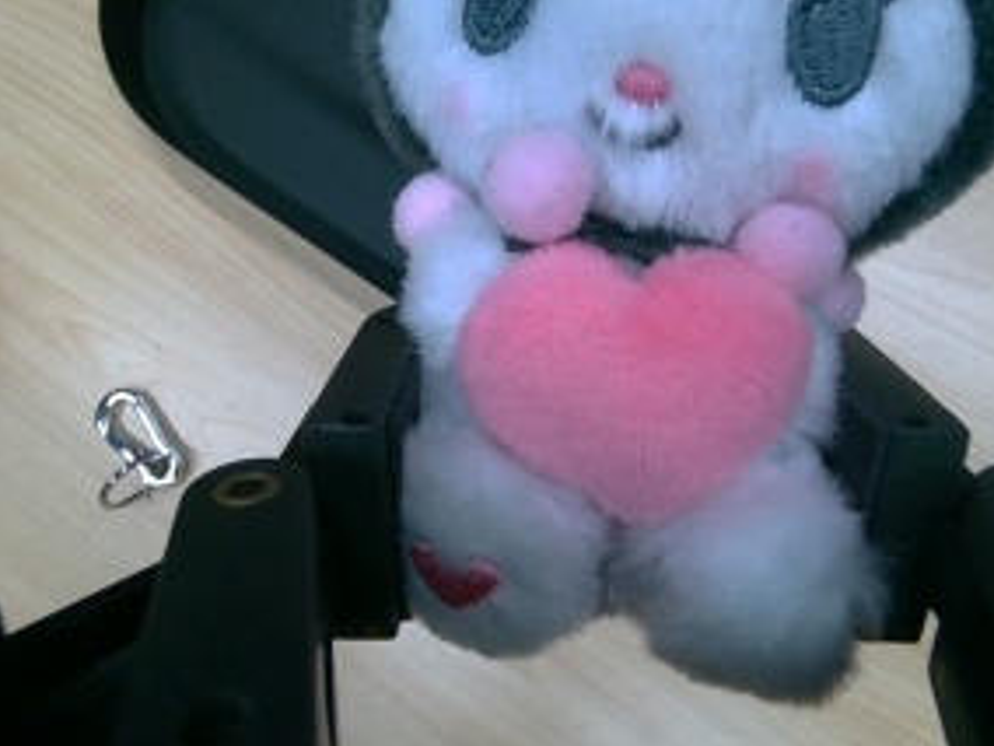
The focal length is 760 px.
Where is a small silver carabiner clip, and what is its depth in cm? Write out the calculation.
Location: (155, 457)
Opposite edges: (137, 389), (142, 494)
Span in the image = sqrt((142 - 137)**2 + (494 - 389)**2) = 105 px
Actual span ~ 4.5 cm
Distance = focal length * actual span / span in the image = 760 * 4.5 / 105 = 32.6 cm
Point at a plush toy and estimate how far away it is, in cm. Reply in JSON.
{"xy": [649, 29], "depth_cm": 5.7}
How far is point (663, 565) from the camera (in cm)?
6.8
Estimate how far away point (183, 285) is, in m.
0.33
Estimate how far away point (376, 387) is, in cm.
7.9
